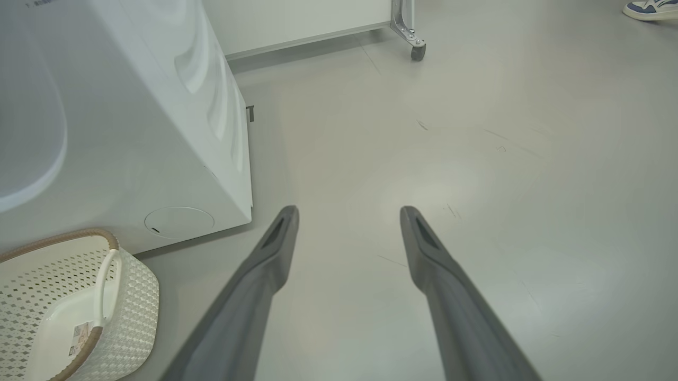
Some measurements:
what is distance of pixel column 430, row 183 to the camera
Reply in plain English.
596 mm.

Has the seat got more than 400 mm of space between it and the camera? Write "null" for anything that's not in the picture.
null

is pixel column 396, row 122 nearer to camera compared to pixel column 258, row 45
yes

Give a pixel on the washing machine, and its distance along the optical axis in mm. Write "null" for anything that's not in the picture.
column 132, row 132, 322 mm

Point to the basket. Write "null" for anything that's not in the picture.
column 135, row 297

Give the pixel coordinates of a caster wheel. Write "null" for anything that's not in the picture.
column 418, row 51

